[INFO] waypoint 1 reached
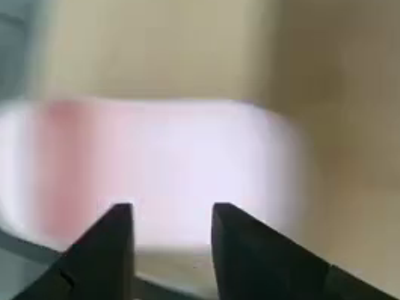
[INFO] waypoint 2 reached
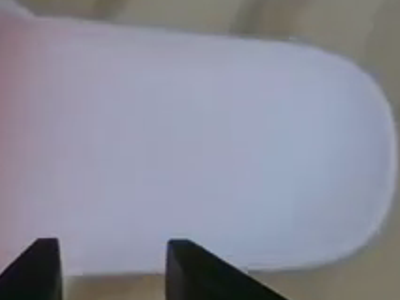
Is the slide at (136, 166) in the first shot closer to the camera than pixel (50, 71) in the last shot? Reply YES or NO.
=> NO.
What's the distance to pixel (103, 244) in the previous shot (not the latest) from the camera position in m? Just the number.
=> 0.082
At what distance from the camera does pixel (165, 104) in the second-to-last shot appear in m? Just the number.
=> 0.266
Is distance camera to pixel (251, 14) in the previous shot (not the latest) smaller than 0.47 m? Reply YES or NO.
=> YES.
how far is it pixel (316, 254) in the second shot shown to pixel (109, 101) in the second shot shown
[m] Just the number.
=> 0.093
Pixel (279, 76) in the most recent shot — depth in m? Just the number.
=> 0.237
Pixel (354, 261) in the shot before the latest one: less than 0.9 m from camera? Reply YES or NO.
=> YES.
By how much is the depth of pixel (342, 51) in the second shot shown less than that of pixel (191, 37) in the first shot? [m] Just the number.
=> 0.056
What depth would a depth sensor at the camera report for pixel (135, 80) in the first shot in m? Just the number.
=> 0.333
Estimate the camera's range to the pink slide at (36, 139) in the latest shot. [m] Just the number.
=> 0.214
